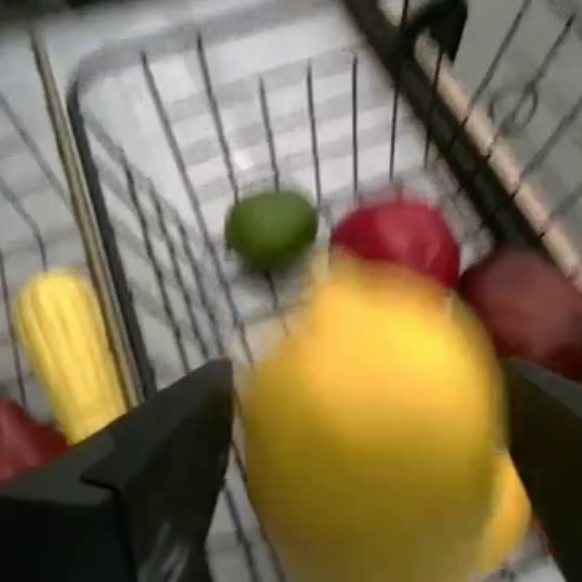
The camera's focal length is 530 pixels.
Input: The yellow fruit located at <372, 424>: nearer than 4 centimetres to the end effector's fingertips?
Output: Yes.
